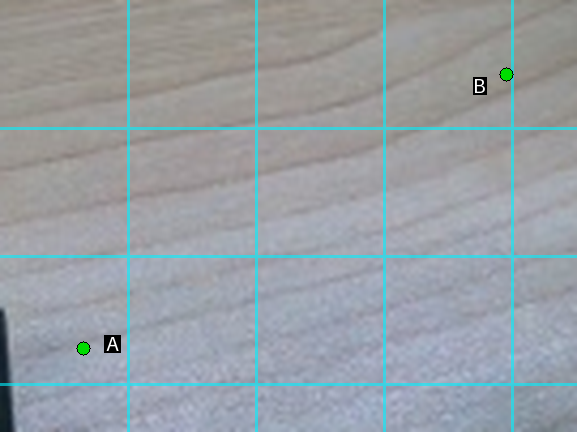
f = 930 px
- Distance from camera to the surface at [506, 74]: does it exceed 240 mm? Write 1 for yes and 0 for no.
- 0
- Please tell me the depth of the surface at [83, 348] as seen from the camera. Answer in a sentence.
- That's 112 mm.
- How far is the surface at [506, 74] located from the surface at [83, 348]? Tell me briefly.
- Roughly 75 mm in a straight line.
